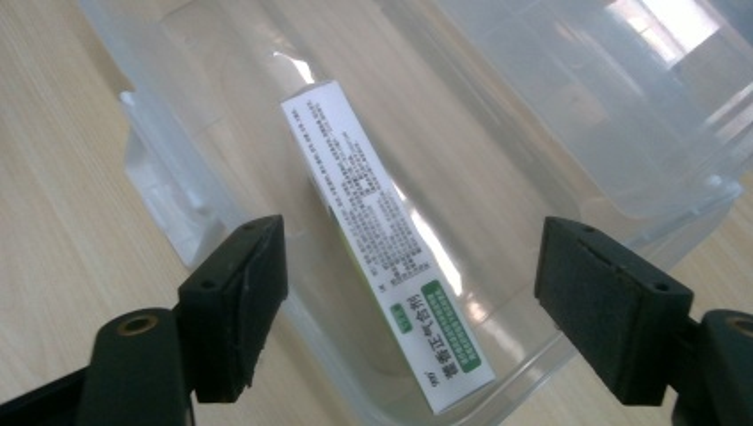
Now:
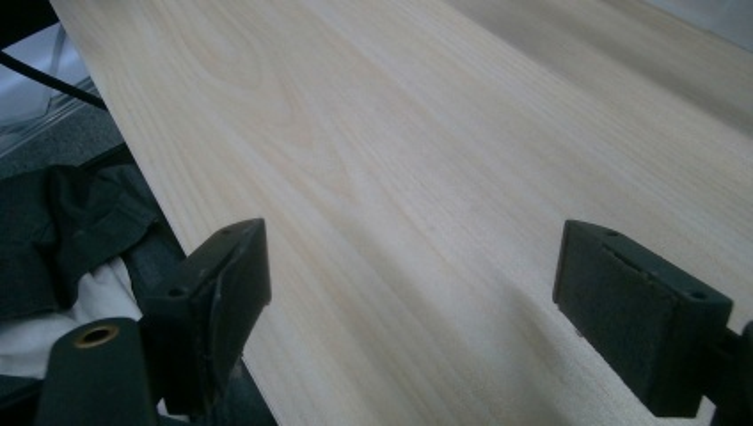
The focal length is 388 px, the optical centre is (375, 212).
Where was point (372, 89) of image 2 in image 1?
[78, 281]
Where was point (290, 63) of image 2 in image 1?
[20, 244]
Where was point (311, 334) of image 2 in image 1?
out of view
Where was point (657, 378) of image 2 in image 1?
on the gripper
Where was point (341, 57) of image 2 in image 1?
[62, 246]
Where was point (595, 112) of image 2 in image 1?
hidden
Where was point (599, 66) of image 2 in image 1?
hidden
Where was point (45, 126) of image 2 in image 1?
out of view
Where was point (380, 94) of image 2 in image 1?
[83, 287]
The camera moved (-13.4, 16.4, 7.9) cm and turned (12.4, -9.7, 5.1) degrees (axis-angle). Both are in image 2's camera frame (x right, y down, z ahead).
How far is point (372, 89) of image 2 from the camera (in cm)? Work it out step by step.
In image 1: (78, 281)
Lens distortion: small
Corrected for the turn = (78, 281) rotated by (-12.4, 9.7, -5.1) degrees = (166, 383)
Parallax in y = 383 - 89 = 294 px
Pixels from centre = 383 - 212 = 171 px
Depth = (focal length × move down - pixels from centre × move ahead) / parallax = (388 × 16.4 - 171 × 7.9) / 294 = (6363.2 - 1350.9) / 294 = 5012.3 / 294 = 17.0 cm
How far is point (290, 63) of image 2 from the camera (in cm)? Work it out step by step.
In image 1: (20, 244)
Lens distortion: small
Corrected for the turn = (20, 244) rotated by (-12.4, 9.7, -5.1) degrees = (120, 349)
Parallax in y = 349 - 63 = 286 px
Pixels from centre = 349 - 212 = 137 px
Depth = (focal length × move down - pixels from centre × move ahead) / parallax = (388 × 16.4 - 137 × 7.9) / 286 = (6363.2 - 1082.3) / 286 = 5280.9 / 286 = 18.5 cm
